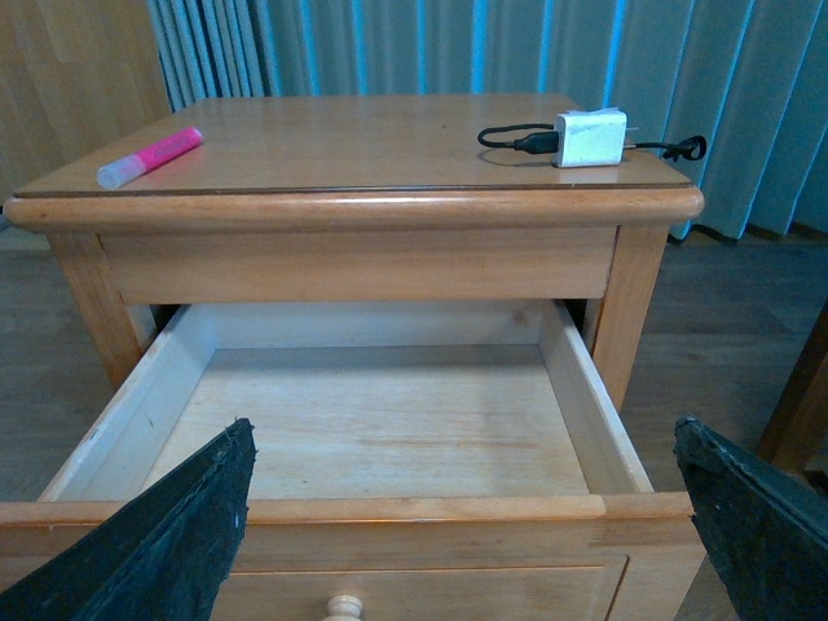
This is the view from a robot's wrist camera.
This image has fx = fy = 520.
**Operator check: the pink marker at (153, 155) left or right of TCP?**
left

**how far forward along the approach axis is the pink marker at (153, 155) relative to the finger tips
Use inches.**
approximately 12.8 inches

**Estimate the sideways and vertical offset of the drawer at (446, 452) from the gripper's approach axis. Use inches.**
right 0.7 inches; down 9.1 inches

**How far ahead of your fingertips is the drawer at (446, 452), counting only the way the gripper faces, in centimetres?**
approximately 22.7 centimetres

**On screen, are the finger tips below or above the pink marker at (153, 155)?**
below

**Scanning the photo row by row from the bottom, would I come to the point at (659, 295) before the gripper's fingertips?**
no

